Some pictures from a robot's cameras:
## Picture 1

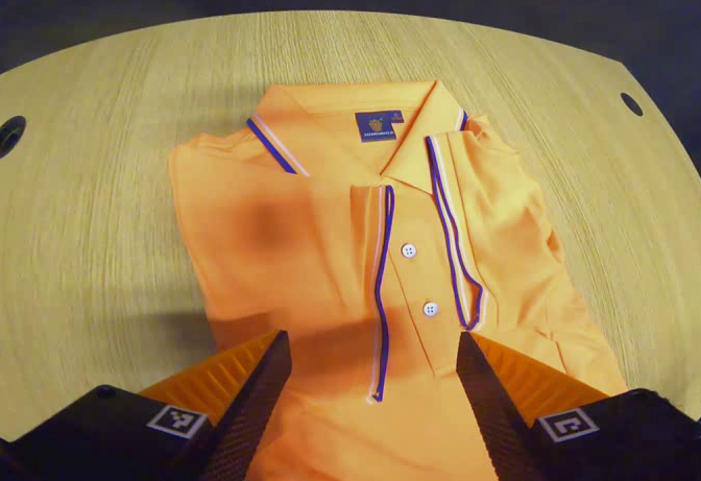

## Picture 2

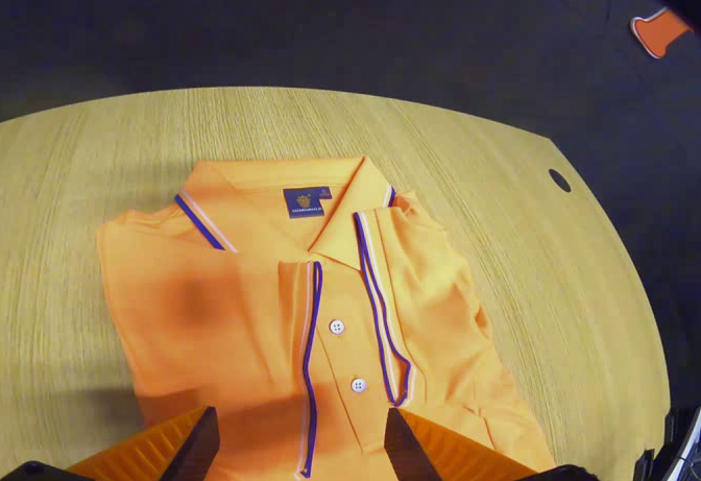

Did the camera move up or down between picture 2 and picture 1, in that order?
down
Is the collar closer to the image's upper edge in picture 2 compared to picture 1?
no
